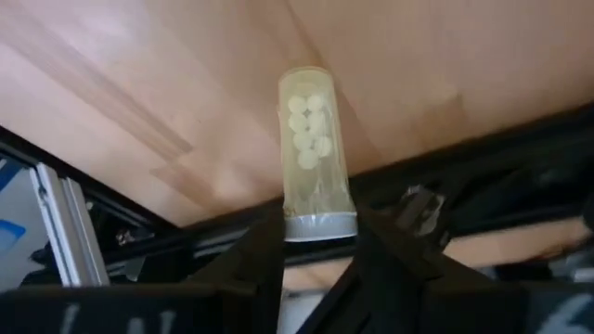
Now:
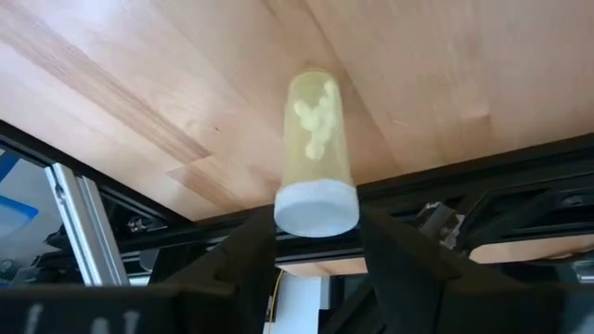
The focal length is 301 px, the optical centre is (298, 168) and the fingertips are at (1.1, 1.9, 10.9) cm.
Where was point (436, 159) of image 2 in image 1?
[415, 145]
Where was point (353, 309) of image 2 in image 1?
[337, 298]
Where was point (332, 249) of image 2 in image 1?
[329, 248]
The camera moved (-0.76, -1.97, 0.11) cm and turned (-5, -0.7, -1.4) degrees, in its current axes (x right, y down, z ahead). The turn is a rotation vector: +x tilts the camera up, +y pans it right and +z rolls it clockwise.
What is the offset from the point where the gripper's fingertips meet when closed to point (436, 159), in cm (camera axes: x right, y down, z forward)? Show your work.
In image 1: (415, 145)
Lens distortion: small
With the camera's turn undone = (415, 145) rotated by (5, 0.7, 1.4) degrees = (421, 121)
Parallax in y = 121 - 159 = -38 px
Pixels from centre = 121 - 168 = -47 px
Depth = (focal length * move down - pixels from centre * move ahead) / parallax = (301 * (-1.97) - (-47) * 0.11) / (-38) = (-592.97 - (-5.17)) / (-38) = -587.8 / (-38) = 15.5 cm
Right of the camera = (x - centre x) * depth / focal length = (436 - 298) * 15.5 / 301 = 7.1 cm
Down from the camera = (y - centre y) * depth / focal length = (159 - 168) * 15.5 / 301 = -0.5 cm
Offset = (right, down, depth) - fingertips = (7.1, -0.5, 15.5) - (1.1, 1.9, 10.9) = (6.0, -2.4, 4.6) cm
Between the fingers? no
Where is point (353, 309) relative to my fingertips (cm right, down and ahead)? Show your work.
In image 1: (337, 298)
Lens distortion: small
With the camera's turn undone = (337, 298) rotated by (5, 0.7, 1.4) degrees = (337, 269)
Parallax in y = 269 - 309 = -40 px
Pixels from centre = 269 - 168 = 101 px
Depth = (focal length * move down - pixels from centre * move ahead) / parallax = (301 * (-1.97) - 101 * 0.11) / (-40) = (-592.97 - 11.11) / (-40) = -604.08 / (-40) = 15.1 cm
Right of the camera = (x - centre x) * depth / focal length = (353 - 298) * 15.1 / 301 = 2.8 cm
Down from the camera = (y - centre y) * depth / focal length = (309 - 168) * 15.1 / 301 = 7.1 cm
Offset = (right, down, depth) - fingertips = (2.8, 7.1, 15.1) - (1.1, 1.9, 10.9) = (1.7, 5.2, 4.2) cm
Between the fingers? no
